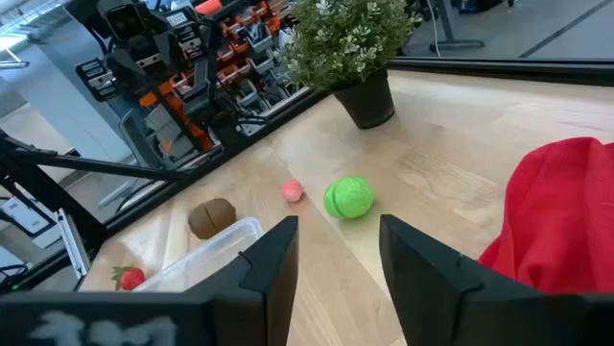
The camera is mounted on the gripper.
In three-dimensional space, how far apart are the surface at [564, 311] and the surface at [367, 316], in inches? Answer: 8.6 inches
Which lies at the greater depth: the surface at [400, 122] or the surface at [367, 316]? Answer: the surface at [400, 122]
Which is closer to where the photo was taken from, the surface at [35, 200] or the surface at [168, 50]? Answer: the surface at [168, 50]
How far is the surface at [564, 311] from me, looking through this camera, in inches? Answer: 1.4 inches
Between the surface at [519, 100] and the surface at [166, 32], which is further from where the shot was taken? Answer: the surface at [166, 32]
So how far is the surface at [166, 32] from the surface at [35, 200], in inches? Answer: 16.7 inches
